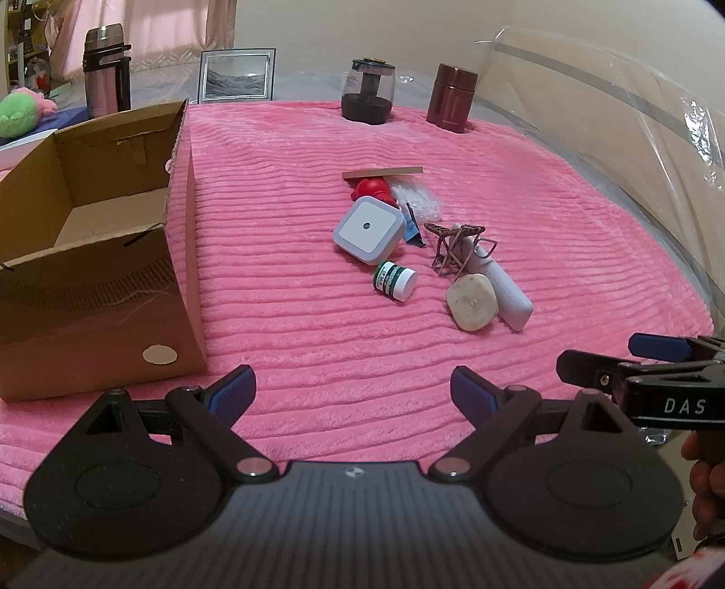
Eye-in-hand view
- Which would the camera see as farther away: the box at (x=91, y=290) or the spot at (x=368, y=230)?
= spot at (x=368, y=230)
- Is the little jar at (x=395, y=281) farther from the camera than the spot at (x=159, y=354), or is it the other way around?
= little jar
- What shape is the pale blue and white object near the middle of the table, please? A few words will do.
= Octagonal or square with cut corners
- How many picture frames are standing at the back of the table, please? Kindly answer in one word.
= One
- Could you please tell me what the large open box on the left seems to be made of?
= It seems to be made of cardboard.
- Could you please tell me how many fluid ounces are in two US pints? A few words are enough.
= 32 US fluid ounces
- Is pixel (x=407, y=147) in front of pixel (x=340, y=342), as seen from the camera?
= no
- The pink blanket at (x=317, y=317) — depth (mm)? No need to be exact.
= 289
